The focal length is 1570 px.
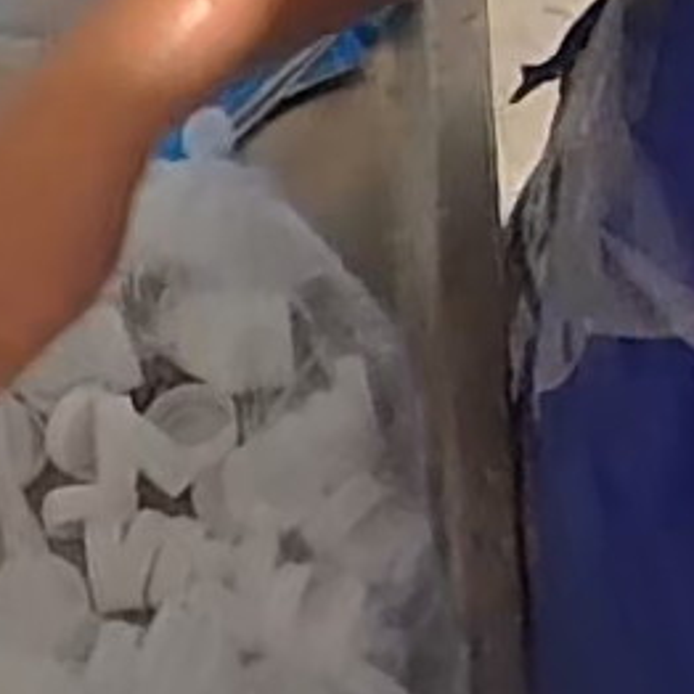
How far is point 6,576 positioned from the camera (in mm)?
503

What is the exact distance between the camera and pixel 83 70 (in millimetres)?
386

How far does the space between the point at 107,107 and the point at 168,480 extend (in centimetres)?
17.3

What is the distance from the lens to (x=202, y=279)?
53.0cm

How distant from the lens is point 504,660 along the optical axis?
51.2 cm

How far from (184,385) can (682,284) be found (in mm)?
267

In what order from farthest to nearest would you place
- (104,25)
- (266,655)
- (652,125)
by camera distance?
(266,655) → (104,25) → (652,125)

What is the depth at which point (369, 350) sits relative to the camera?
0.540 m

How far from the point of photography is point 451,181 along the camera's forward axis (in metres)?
0.573

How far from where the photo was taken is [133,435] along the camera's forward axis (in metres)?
0.520

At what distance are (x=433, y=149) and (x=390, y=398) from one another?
0.335 feet

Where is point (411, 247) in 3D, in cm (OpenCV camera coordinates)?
(2.3, -3.6, 56.9)

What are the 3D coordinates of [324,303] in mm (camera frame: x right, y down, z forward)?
(-8, -15, 539)

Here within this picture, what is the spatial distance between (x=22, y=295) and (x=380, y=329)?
0.605ft

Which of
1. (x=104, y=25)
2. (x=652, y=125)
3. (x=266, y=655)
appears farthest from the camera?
(x=266, y=655)

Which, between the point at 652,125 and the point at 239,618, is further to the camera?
the point at 239,618

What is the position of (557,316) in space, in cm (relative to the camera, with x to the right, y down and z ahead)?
(5.0, -0.8, 38.1)

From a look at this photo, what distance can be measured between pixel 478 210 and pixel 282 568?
0.154 meters

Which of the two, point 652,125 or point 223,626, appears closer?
point 652,125

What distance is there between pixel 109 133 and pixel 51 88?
0.018m

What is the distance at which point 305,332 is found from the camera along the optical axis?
0.534 m

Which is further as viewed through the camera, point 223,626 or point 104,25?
point 223,626

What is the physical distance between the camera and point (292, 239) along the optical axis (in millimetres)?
530
